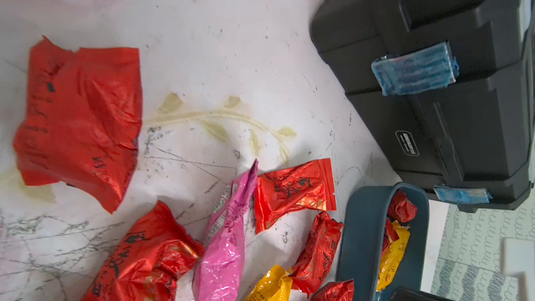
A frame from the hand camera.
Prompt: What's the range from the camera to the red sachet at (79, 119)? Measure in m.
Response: 0.146m

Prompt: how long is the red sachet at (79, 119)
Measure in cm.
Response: 7.8cm

